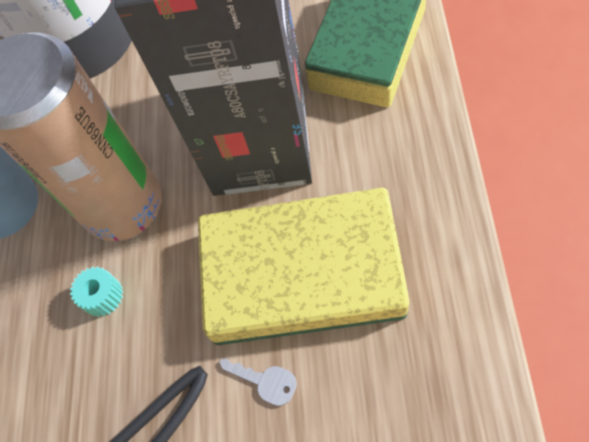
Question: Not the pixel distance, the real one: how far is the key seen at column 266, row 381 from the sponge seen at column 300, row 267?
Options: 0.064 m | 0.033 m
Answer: 0.064 m

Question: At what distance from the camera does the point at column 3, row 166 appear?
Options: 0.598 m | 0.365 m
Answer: 0.365 m

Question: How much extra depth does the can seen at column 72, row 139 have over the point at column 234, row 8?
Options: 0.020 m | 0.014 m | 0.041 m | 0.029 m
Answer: 0.041 m

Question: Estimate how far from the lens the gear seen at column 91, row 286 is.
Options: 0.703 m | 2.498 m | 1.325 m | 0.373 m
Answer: 0.373 m

